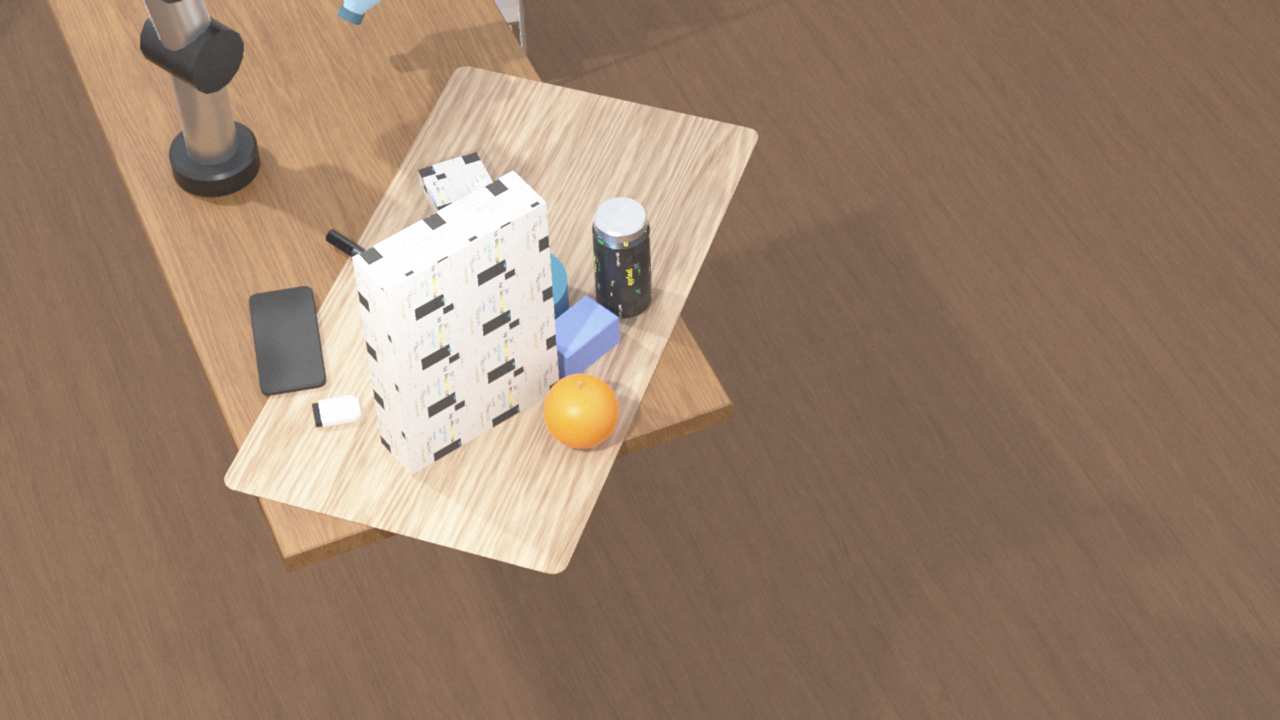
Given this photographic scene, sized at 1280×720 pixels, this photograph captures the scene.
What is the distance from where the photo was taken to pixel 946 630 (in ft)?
12.09

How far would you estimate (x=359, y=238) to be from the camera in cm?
300.1

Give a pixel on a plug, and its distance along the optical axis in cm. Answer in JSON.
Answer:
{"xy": [336, 411], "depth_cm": 281.6}

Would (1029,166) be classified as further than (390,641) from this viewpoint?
Yes

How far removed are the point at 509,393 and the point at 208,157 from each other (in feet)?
1.66

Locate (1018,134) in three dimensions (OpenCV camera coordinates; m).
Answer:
(0.620, -0.370, 4.328)

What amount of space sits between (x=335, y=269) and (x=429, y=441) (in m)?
0.31

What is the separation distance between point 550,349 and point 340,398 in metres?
0.24

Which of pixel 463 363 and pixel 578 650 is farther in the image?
pixel 578 650

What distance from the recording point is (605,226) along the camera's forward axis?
2.81 m

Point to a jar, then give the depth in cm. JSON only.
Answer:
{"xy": [622, 257], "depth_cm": 282.7}

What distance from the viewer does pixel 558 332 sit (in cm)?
284.1

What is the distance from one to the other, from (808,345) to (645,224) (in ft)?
4.10

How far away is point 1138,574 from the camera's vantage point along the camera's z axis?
373.9 centimetres

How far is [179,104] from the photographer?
297.8cm

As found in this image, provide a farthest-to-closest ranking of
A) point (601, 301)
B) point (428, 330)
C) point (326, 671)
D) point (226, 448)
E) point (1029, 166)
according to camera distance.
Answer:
point (1029, 166), point (226, 448), point (326, 671), point (601, 301), point (428, 330)

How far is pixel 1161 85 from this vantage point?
4.40 m

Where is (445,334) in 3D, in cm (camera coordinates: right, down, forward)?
(-19.6, -2.6, 265.7)

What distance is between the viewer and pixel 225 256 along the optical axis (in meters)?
2.99
